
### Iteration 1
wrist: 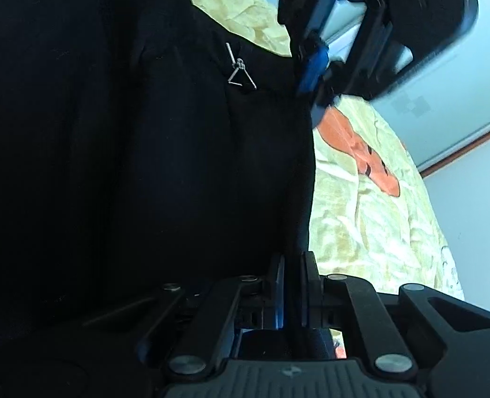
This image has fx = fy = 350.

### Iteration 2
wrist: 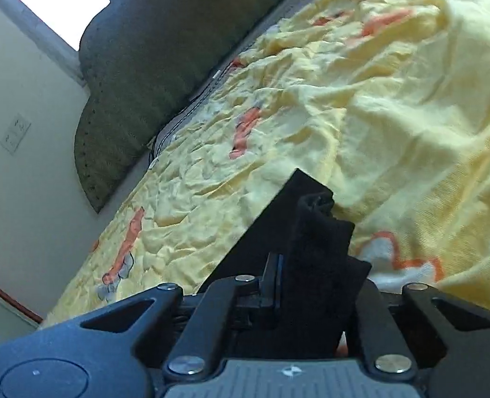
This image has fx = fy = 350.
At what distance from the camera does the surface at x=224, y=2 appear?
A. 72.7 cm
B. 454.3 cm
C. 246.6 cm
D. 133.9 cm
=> D.
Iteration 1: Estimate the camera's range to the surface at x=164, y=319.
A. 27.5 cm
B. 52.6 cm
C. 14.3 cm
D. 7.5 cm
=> D.
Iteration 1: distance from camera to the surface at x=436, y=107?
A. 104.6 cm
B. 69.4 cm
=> A.
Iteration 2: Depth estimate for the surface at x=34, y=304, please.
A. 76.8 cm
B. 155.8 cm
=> B.
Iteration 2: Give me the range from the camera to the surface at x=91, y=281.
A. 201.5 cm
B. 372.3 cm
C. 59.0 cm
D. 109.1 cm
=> C.
